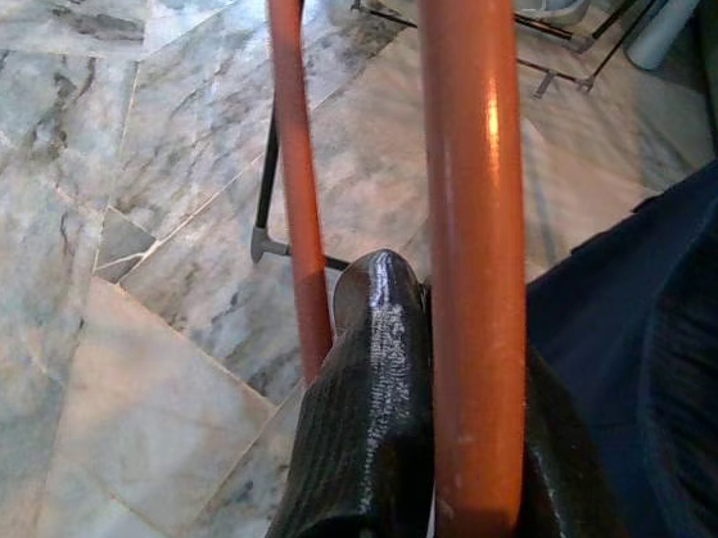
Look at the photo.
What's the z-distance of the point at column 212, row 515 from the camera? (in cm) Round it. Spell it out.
sixty-seven centimetres
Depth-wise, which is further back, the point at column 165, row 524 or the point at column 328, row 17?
the point at column 328, row 17
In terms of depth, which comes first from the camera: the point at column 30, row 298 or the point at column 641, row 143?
the point at column 30, row 298
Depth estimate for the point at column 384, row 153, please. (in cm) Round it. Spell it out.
ninety-seven centimetres
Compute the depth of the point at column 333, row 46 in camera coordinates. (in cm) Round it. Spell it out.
one hundred seven centimetres
